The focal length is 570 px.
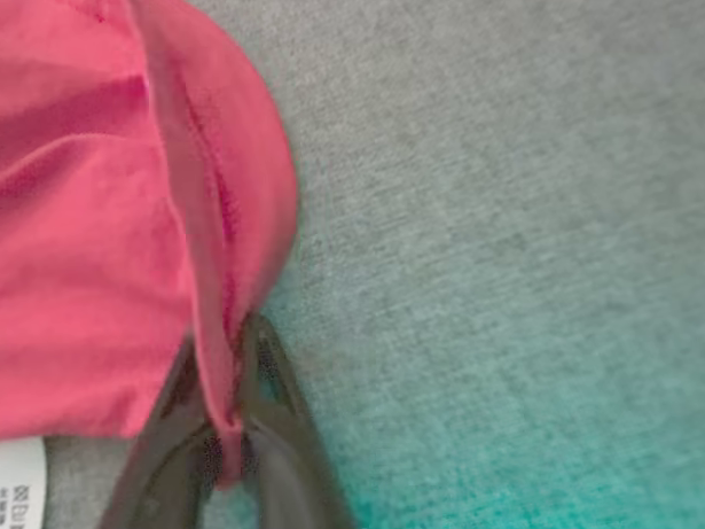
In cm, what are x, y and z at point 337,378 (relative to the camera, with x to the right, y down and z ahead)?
(-0.2, 1.9, 9.3)

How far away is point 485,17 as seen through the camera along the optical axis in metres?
0.124

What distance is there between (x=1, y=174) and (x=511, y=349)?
10.3 centimetres

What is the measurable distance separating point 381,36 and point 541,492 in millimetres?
93

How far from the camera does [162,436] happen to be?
0.073 metres

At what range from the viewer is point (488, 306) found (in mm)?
96

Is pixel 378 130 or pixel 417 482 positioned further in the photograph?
pixel 378 130

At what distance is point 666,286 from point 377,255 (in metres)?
0.042

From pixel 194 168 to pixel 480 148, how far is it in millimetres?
53

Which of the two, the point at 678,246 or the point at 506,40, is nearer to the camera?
the point at 678,246

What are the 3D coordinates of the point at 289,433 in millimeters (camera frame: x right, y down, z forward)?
(-8, 23, 75)

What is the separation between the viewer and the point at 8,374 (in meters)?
0.095

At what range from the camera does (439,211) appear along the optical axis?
104 millimetres

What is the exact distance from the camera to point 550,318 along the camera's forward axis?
9.4 cm

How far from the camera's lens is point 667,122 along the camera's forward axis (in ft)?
0.352

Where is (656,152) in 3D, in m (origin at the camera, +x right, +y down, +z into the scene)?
(0.048, -0.018, 0.105)

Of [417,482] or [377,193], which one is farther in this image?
[377,193]

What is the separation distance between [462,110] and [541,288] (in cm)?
3.8

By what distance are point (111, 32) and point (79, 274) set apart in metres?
0.066

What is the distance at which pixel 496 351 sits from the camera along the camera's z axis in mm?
92

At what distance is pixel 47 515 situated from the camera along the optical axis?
3.43 inches
